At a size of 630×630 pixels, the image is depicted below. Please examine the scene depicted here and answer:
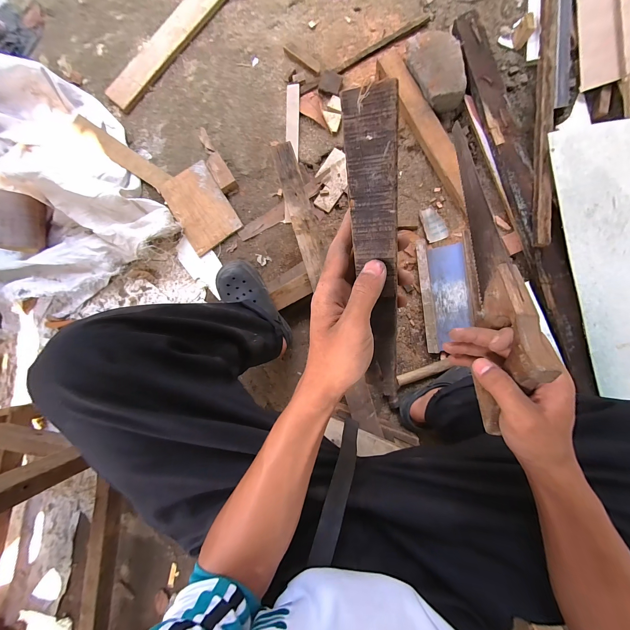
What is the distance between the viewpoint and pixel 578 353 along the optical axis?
63.6cm

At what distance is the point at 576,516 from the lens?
0.23 m

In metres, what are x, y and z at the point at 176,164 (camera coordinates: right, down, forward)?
(-0.457, -0.499, 0.880)

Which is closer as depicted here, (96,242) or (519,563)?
(519,563)

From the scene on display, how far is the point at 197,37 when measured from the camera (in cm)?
90.9

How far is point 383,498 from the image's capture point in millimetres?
323

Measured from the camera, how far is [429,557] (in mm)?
319

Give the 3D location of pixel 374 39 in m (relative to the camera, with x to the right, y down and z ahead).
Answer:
(0.183, -0.850, 0.819)

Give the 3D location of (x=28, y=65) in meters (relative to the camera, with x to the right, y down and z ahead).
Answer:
(-0.899, -0.783, 0.835)

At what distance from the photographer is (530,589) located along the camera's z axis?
0.30 m

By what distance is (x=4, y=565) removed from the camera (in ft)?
2.62

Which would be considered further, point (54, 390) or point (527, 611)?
point (527, 611)

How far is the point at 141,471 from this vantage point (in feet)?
0.94

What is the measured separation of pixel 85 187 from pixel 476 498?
1099mm

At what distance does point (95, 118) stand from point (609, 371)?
167.6 cm

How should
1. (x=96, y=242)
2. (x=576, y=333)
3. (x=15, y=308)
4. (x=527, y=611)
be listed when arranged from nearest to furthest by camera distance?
(x=527, y=611)
(x=576, y=333)
(x=96, y=242)
(x=15, y=308)

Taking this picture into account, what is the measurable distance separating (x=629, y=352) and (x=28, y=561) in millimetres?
1756

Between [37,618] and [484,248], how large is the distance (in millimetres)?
1548

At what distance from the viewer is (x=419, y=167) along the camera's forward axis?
0.78 meters

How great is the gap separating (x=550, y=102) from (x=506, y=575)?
975 millimetres

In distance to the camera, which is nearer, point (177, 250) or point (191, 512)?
point (191, 512)

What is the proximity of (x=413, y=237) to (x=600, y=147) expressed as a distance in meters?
0.44

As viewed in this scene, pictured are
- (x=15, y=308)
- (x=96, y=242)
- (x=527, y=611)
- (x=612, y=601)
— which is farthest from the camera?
(x=15, y=308)
